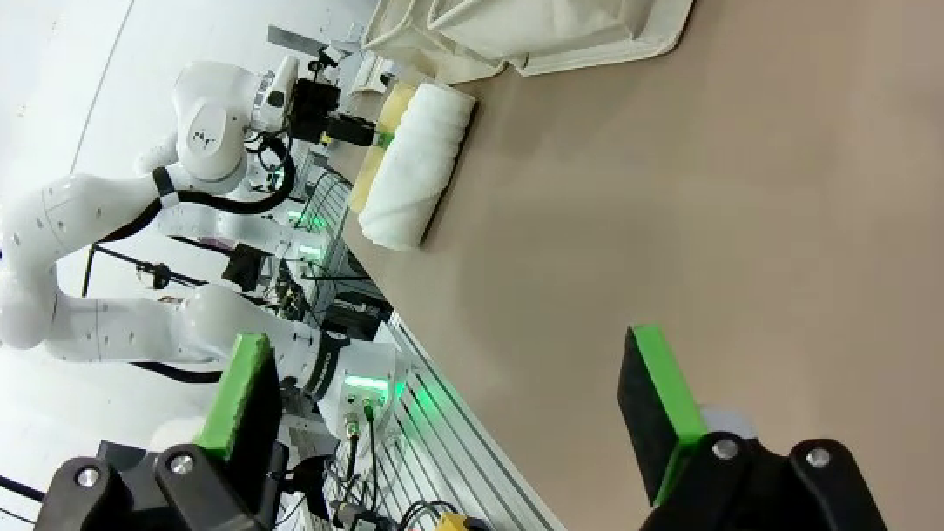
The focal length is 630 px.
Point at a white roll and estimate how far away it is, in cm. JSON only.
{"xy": [418, 161], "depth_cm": 74.8}
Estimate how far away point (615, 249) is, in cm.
42.1
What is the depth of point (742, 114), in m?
0.350
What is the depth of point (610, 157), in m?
0.467
